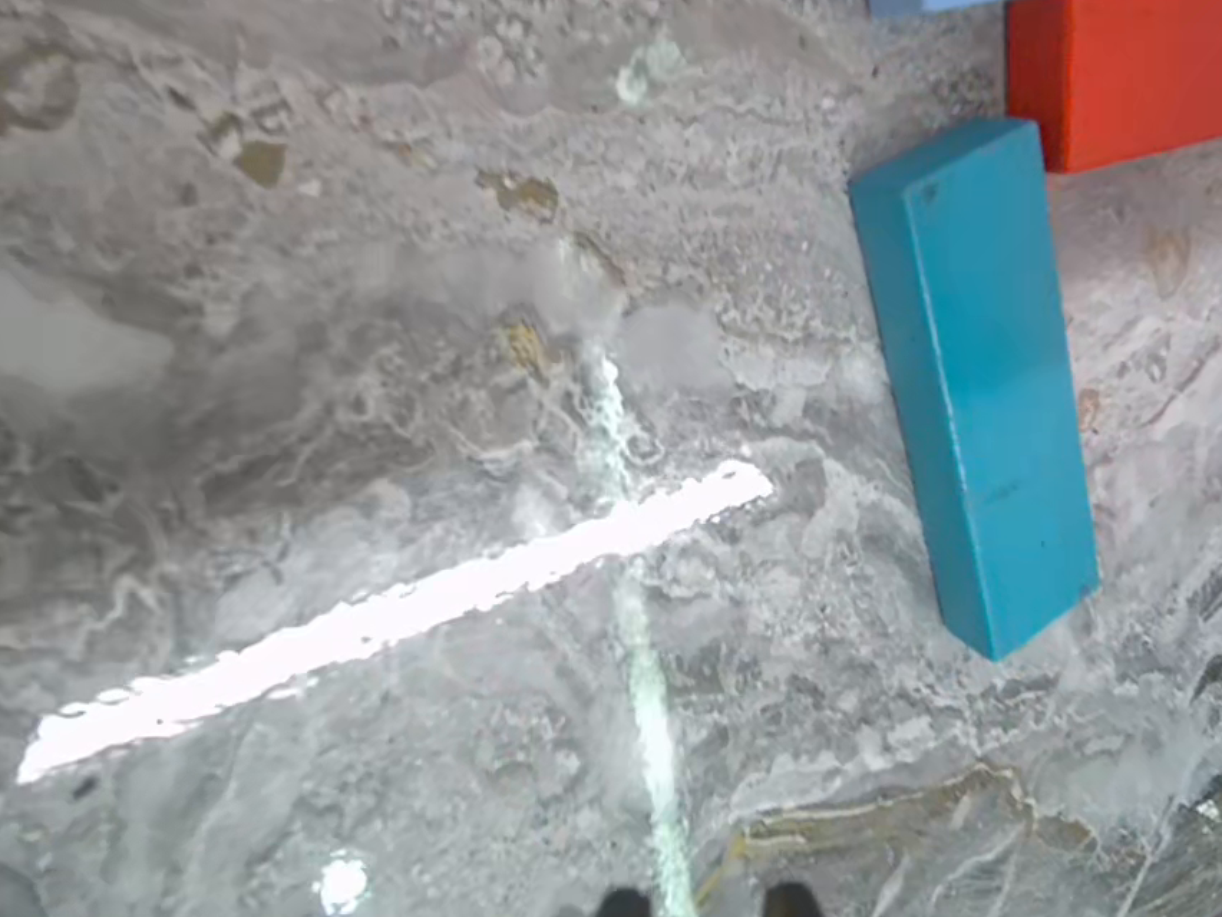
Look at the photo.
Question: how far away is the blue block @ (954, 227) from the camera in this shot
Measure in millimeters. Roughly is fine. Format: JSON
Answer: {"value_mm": 154}

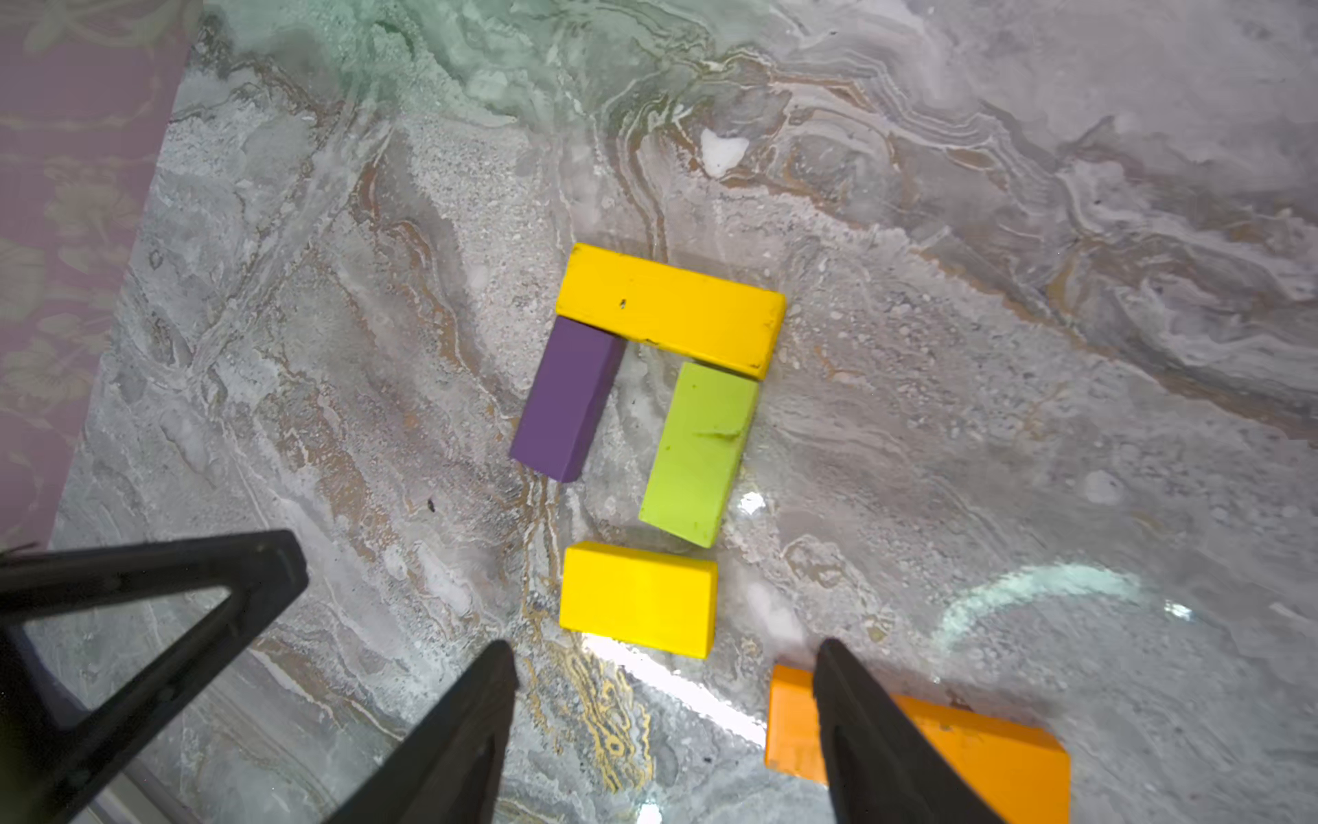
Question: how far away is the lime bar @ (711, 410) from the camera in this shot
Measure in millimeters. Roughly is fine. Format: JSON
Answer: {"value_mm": 173}

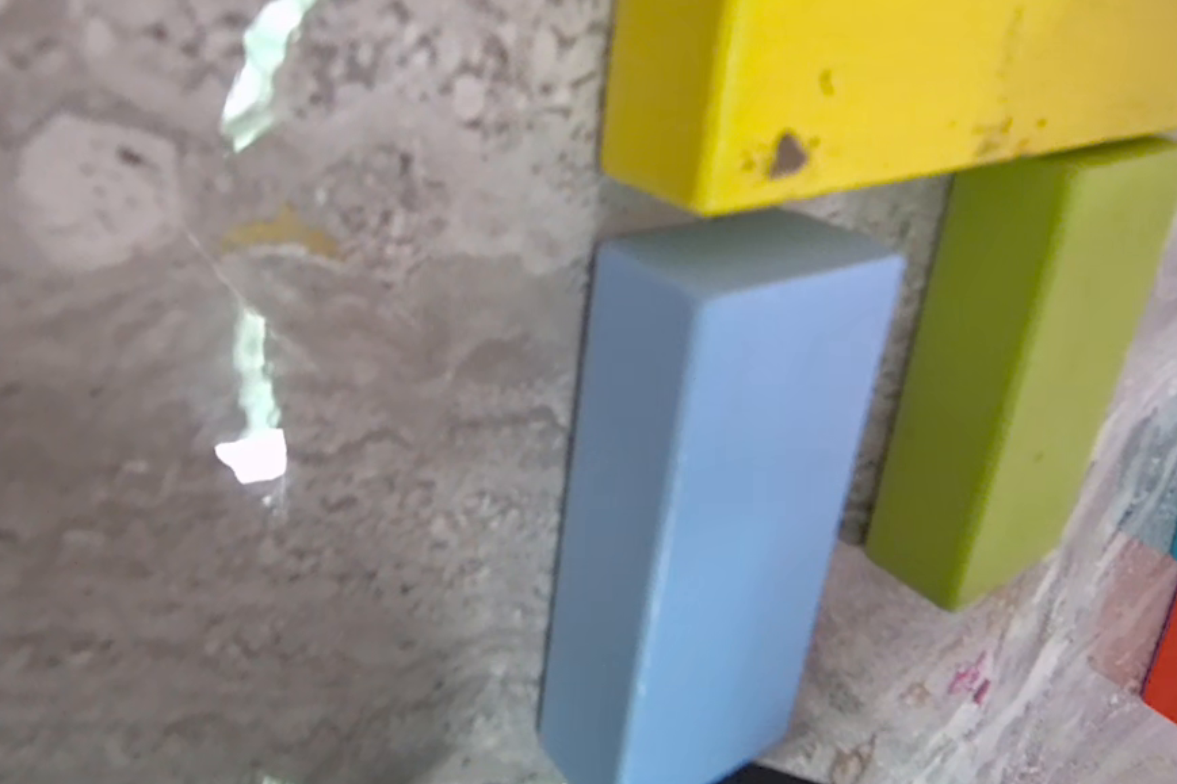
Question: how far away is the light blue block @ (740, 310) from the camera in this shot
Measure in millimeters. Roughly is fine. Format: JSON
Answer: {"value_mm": 80}

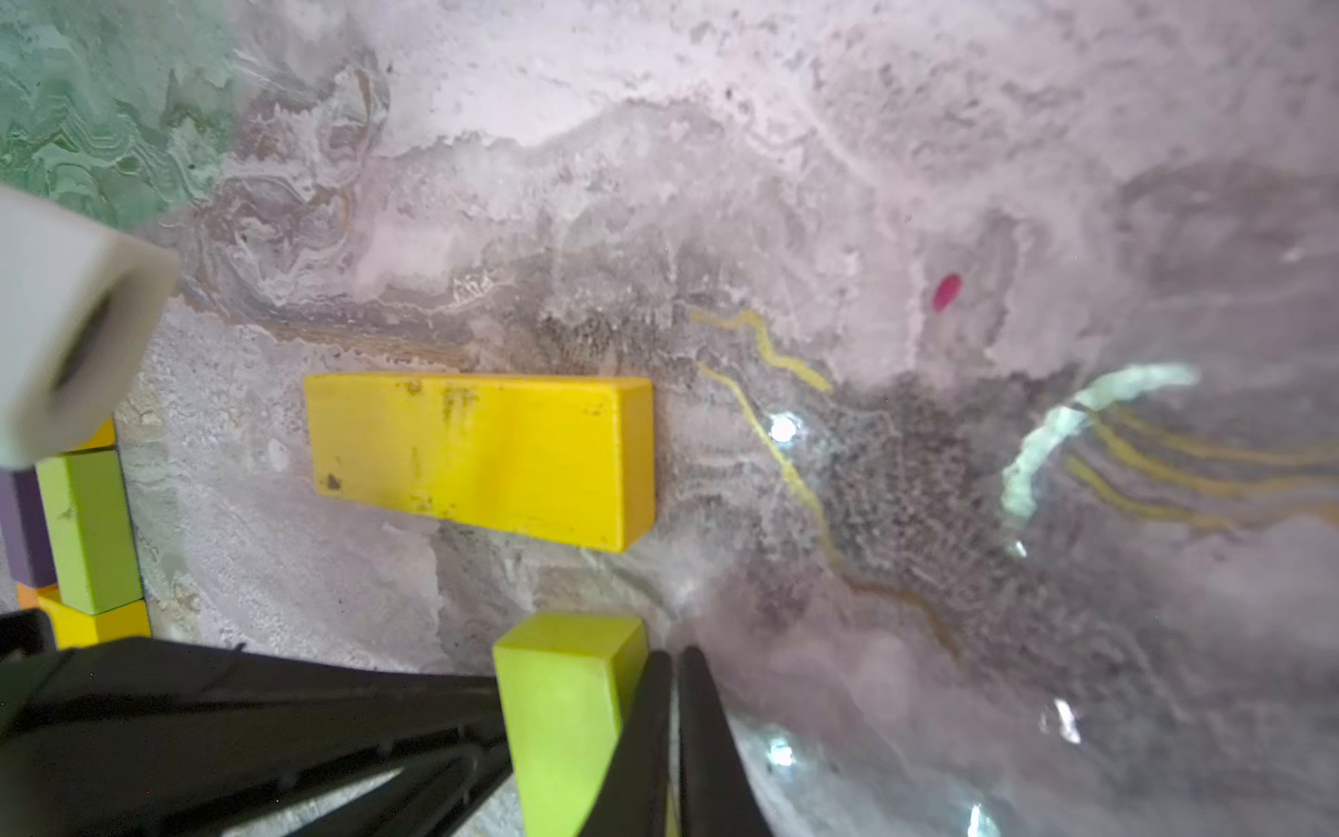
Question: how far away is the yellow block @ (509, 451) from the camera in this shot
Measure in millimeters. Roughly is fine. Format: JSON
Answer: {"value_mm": 91}

